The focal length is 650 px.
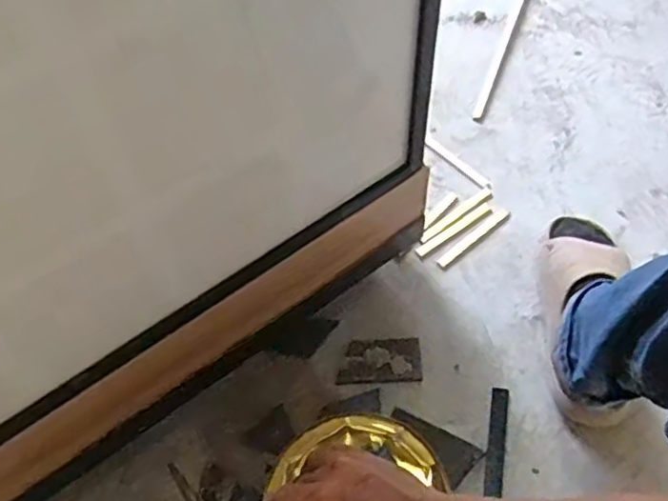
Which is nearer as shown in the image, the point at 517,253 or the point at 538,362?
the point at 538,362

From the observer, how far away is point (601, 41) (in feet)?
3.63

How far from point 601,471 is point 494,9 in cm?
81.0

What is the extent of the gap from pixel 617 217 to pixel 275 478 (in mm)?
648

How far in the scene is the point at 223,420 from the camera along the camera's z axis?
80.2cm

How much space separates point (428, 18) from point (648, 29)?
0.71m

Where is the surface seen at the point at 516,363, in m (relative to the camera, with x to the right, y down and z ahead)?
(0.235, 0.146, 0.833)

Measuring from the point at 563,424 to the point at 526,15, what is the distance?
738 millimetres

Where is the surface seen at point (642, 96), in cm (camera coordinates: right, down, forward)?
(50.5, -25.2, 104.5)

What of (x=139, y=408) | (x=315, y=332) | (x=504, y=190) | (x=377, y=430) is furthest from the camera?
(x=504, y=190)

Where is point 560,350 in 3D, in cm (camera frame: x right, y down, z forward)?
(25.3, 11.1, 71.6)

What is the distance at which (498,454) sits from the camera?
780 millimetres

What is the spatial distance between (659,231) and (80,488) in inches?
32.97

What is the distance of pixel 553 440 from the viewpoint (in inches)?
30.95

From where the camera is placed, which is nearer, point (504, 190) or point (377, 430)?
point (377, 430)

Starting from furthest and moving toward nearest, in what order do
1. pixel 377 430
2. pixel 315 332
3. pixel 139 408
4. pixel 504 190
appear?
pixel 504 190
pixel 315 332
pixel 139 408
pixel 377 430

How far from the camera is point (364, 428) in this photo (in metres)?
0.60

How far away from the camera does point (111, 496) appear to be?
2.437 ft

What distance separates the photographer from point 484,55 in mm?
1088

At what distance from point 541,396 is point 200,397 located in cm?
42.1

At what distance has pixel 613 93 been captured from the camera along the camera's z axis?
1.05m

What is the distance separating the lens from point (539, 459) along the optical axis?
2.554 feet

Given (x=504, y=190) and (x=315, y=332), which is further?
(x=504, y=190)
